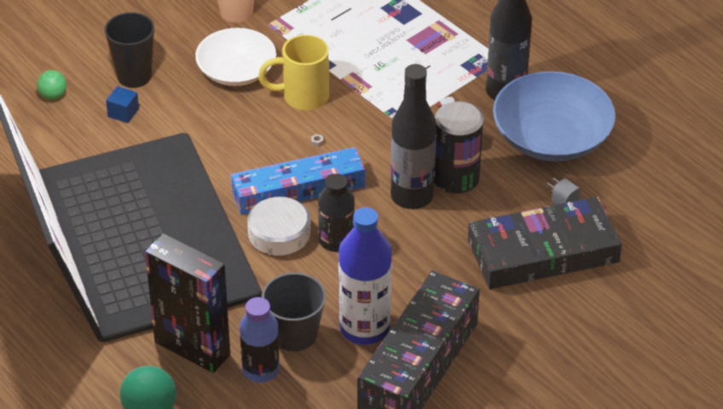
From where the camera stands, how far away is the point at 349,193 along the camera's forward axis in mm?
2732

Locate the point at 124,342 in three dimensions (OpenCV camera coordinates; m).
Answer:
(-0.310, 0.180, 2.670)

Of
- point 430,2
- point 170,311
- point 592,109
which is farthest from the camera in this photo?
point 430,2

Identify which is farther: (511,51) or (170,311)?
(511,51)

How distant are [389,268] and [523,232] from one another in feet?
0.83

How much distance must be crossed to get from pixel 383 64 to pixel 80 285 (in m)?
0.64

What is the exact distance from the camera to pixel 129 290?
2.72m

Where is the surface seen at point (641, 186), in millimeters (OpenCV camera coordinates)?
(393, -26, 2873)

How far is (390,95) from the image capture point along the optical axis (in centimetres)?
300.1

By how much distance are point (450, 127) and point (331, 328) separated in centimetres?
32.5

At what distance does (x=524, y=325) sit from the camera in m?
2.69

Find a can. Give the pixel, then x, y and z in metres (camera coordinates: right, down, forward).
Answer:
(279, 226), at (-0.111, 0.029, 2.768)

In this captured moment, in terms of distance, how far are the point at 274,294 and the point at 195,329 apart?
0.12 meters

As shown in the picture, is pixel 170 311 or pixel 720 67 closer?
pixel 170 311

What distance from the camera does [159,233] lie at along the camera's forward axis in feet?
9.15

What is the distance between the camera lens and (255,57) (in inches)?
120.02

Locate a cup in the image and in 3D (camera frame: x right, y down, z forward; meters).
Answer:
(296,308), at (-0.086, 0.137, 2.686)

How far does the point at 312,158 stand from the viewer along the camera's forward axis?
112.48 inches

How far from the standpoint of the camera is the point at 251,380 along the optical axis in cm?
262.5
